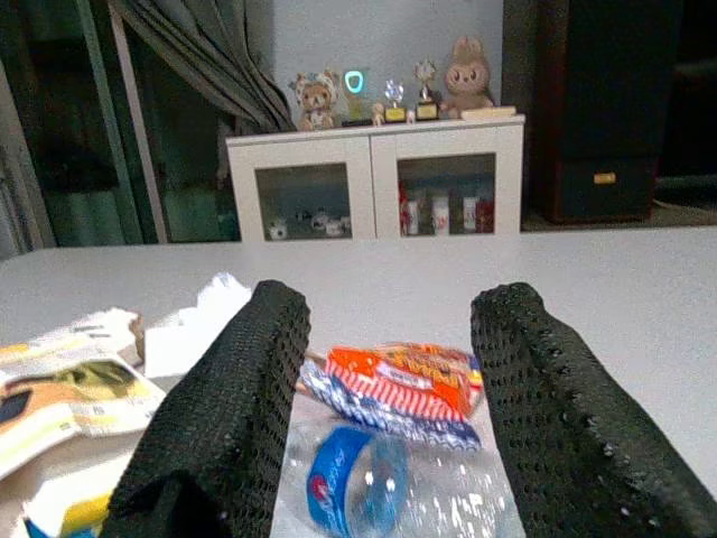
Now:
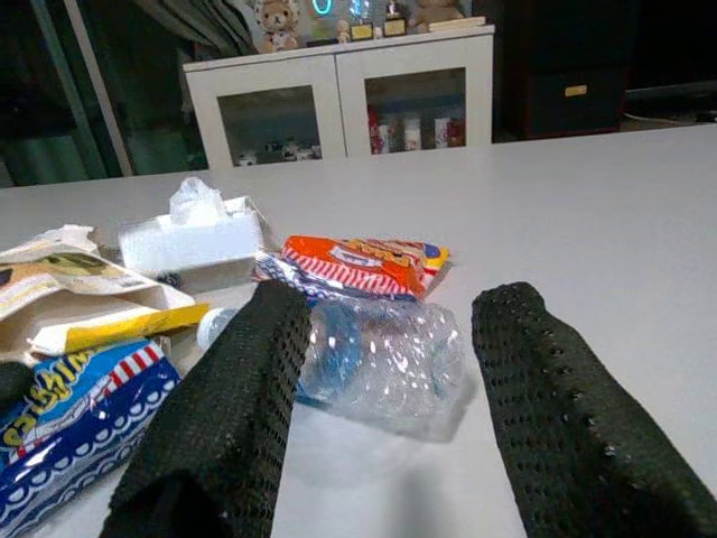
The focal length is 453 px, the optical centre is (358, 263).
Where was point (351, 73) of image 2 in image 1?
[384, 153]
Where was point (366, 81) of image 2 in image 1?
[399, 161]
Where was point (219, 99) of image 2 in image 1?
[256, 171]
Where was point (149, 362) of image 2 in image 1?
hidden
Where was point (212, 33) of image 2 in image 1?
[254, 109]
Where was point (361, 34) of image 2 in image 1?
[394, 116]
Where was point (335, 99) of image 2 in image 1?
[367, 176]
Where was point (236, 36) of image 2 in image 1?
[276, 112]
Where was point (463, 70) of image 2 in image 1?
[493, 155]
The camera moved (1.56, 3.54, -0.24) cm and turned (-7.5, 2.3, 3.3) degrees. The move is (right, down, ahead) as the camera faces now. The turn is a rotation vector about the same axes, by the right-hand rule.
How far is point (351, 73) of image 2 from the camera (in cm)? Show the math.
In image 1: (384, 153)
Lens distortion: small
With the camera's turn undone = (384, 153) rotated by (7.5, -2.3, -3.3) degrees = (358, 87)
Parallax in y = 87 - 73 = 14 px
Pixels from centre = 87 - 263 = -176 px
Depth = (focal length · move down - pixels from centre · move ahead) / parallax = (453 · 3.54 - (-176) · (-0.24)) / 14 = (1603.62 - 42.24) / 14 = 1561.38 / 14 = 111.5 cm
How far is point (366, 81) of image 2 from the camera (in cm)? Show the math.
In image 1: (399, 161)
Lens distortion: small
With the camera's turn undone = (399, 161) rotated by (7.5, -2.3, -3.3) degrees = (374, 95)
Parallax in y = 95 - 81 = 14 px
Pixels from centre = 95 - 263 = -168 px
Depth = (focal length · move down - pixels from centre · move ahead) / parallax = (453 · 3.54 - (-168) · (-0.24)) / 14 = (1603.62 - 40.32) / 14 = 1563.3 / 14 = 111.7 cm
